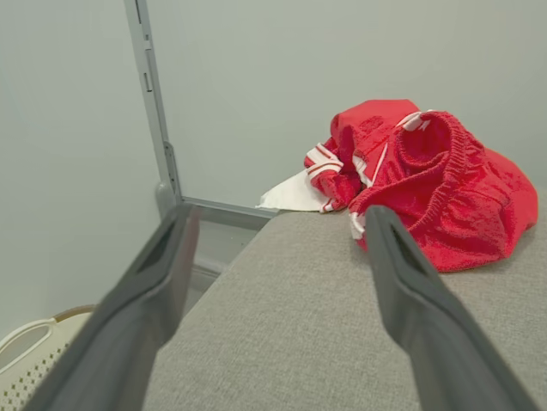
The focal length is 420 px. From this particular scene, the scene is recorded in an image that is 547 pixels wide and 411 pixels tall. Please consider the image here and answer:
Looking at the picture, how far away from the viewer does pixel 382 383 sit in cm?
27.0

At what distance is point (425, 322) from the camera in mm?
75

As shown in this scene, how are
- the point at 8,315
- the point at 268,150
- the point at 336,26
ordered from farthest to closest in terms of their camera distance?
the point at 268,150, the point at 336,26, the point at 8,315

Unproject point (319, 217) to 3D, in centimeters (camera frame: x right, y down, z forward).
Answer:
(5.2, 1.3, 46.8)

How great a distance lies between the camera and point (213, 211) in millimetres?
1148

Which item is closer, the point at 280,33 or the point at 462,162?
the point at 462,162

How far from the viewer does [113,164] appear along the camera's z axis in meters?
0.727

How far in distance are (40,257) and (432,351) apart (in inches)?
26.76

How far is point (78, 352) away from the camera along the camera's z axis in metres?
0.067

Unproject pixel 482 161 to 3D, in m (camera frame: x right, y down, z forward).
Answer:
(0.181, -0.039, 0.363)

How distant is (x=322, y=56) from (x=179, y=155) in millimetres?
476

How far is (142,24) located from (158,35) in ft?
0.155

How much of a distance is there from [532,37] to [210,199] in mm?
796

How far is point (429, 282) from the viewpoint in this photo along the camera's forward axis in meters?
0.081

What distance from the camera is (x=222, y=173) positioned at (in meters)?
1.081

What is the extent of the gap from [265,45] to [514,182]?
2.018 feet

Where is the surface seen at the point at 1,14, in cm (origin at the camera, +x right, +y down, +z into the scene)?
(-35.2, -24.7, 52.2)

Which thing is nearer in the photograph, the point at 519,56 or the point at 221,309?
the point at 221,309

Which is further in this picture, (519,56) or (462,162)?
(519,56)

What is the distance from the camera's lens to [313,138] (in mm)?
927

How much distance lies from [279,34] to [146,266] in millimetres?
852

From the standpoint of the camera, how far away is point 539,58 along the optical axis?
0.685 meters

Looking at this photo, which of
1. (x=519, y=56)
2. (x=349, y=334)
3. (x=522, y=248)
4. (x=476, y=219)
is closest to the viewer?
(x=349, y=334)
